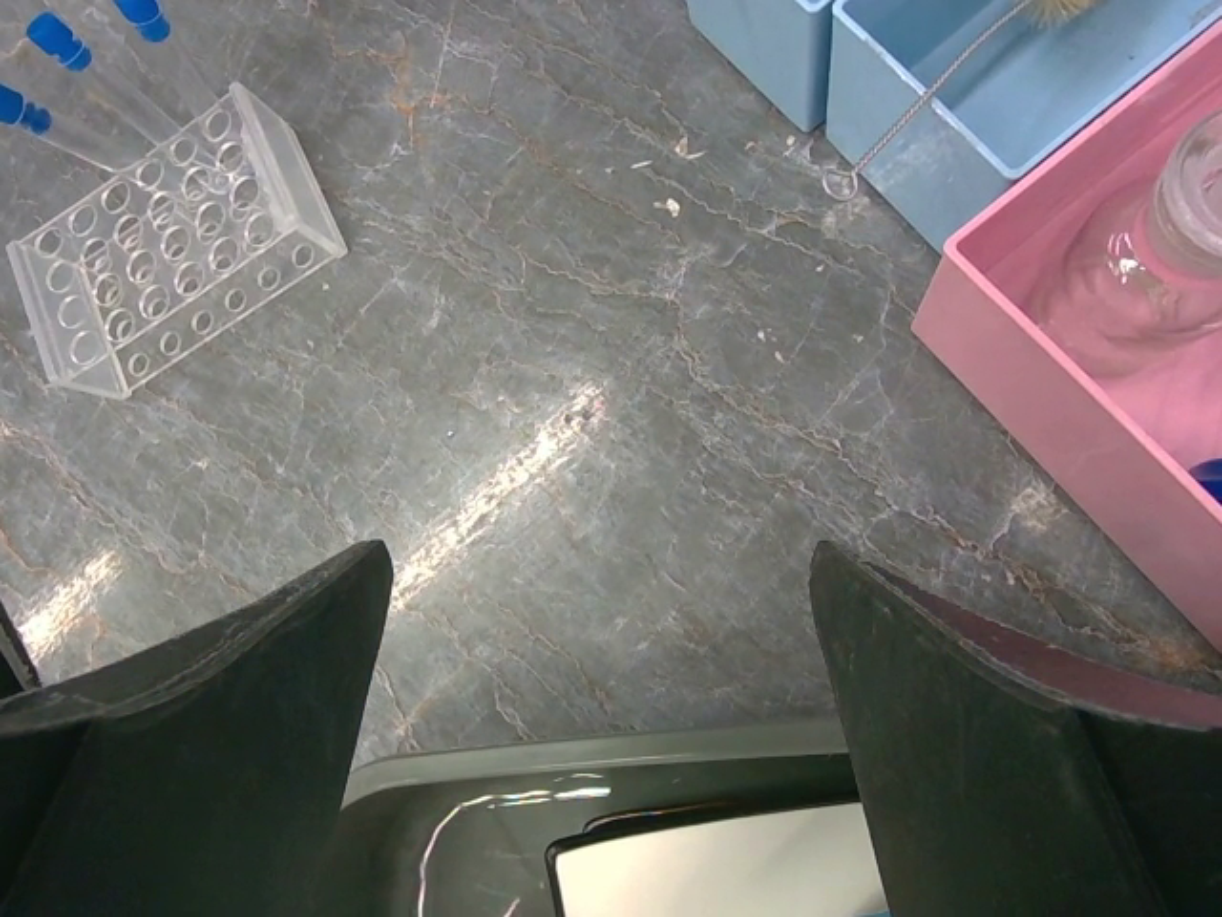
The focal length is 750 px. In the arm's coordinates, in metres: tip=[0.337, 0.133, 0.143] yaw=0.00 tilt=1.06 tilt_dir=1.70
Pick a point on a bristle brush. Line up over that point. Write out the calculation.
Bristle brush: at (842, 182)
Where the gripper would land: (680, 577)
Offset right in the picture: about 0.065 m
Offset up in the picture: about 0.146 m
Picture right, in the arm's axes = (cos(yaw), sin(yaw)) = (cos(0.00), sin(0.00)) = (1.000, 0.000)
Picture up, in the arm's axes = (-sin(yaw), cos(yaw)) = (0.000, 1.000)
Move = offset right * picture right + offset up * picture up = 0.065 * (1.000, 0.000) + 0.146 * (0.000, 1.000) = (0.065, 0.146) m
Goal = tip + move = (0.337, 0.133) + (0.065, 0.146) = (0.402, 0.279) m
Length of the move = sqrt(0.065^2 + 0.146^2) = 0.160 m
Lined up to begin with (within 0.02 m)? 0.160 >= 0.02, so no
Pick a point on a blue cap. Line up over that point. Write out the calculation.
Blue cap: at (48, 37)
Where the gripper would land: (680, 577)
Offset right in the picture: about -0.213 m
Offset up in the picture: about 0.192 m
Picture right, in the arm's axes = (cos(yaw), sin(yaw)) = (cos(0.00), sin(0.00)) = (1.000, 0.000)
Picture up, in the arm's axes = (-sin(yaw), cos(yaw)) = (0.000, 1.000)
Move = offset right * picture right + offset up * picture up = -0.213 * (1.000, 0.000) + 0.192 * (0.000, 1.000) = (-0.213, 0.192) m
Goal = tip + move = (0.337, 0.133) + (-0.213, 0.192) = (0.124, 0.325) m
Length of the move = sqrt((-0.213)^2 + 0.192^2) = 0.287 m
Lined up to begin with (within 0.02 m)? 0.287 >= 0.02, so no
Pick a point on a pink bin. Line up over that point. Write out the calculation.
Pink bin: at (1117, 444)
Where the gripper would land: (680, 577)
Offset right in the picture: about 0.122 m
Offset up in the picture: about 0.032 m
Picture right, in the arm's axes = (cos(yaw), sin(yaw)) = (cos(0.00), sin(0.00)) = (1.000, 0.000)
Picture up, in the arm's axes = (-sin(yaw), cos(yaw)) = (0.000, 1.000)
Move = offset right * picture right + offset up * picture up = 0.122 * (1.000, 0.000) + 0.032 * (0.000, 1.000) = (0.122, 0.032) m
Goal = tip + move = (0.337, 0.133) + (0.122, 0.032) = (0.459, 0.165) m
Length of the move = sqrt(0.122^2 + 0.032^2) = 0.126 m
Lined up to begin with (within 0.02 m)? 0.126 >= 0.02, so no
